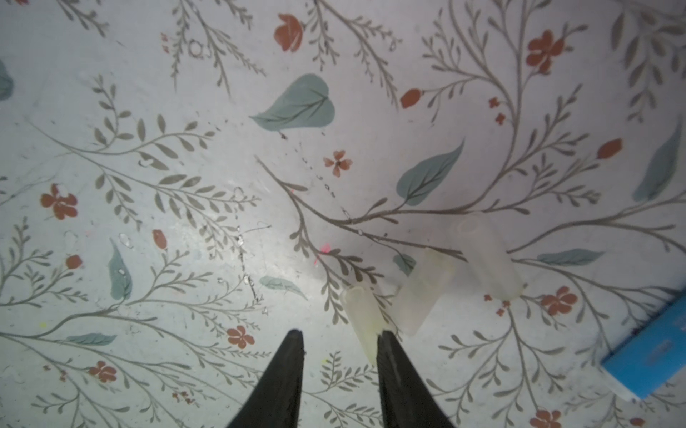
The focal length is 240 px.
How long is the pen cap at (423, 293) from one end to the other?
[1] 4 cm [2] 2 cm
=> [1]
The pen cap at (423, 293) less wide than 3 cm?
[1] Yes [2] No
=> [1]
